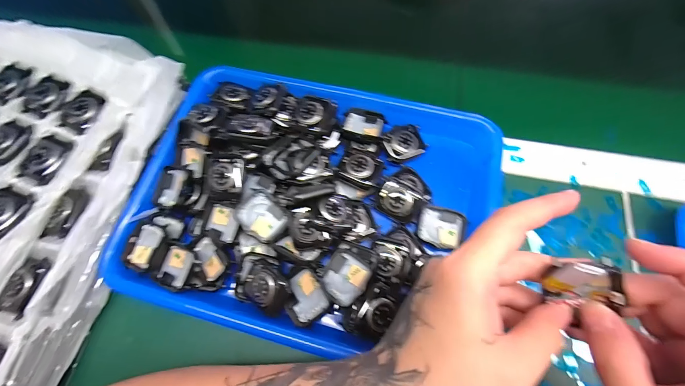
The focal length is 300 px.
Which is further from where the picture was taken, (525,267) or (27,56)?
(27,56)

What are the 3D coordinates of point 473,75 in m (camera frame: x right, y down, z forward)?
(0.462, -0.417, 1.052)

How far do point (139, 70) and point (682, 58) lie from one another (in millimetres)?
1313

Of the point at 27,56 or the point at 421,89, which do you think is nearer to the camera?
the point at 27,56

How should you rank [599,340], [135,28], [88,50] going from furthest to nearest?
[135,28] → [88,50] → [599,340]

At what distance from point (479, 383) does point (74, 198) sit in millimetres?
339

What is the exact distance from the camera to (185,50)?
2.803 feet

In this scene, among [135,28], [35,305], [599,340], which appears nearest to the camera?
[599,340]

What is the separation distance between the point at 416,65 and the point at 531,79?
0.405 meters

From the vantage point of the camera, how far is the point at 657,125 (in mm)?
959

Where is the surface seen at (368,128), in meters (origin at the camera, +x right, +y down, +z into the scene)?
(0.028, -0.068, 0.315)

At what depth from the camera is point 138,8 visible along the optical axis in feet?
2.373

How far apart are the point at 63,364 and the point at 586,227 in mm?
480

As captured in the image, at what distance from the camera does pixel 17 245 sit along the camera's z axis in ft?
0.803

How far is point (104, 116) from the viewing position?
285 millimetres

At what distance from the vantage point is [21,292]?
0.786 ft

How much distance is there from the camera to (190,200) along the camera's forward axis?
282 mm

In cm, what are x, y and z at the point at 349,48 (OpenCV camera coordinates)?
(2.4, -50.3, 103.3)

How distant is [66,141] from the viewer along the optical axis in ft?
0.902

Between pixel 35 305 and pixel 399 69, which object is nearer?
pixel 35 305

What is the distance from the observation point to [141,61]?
305 millimetres

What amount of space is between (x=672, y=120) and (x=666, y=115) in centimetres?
2.3

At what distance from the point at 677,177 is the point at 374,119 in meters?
0.314
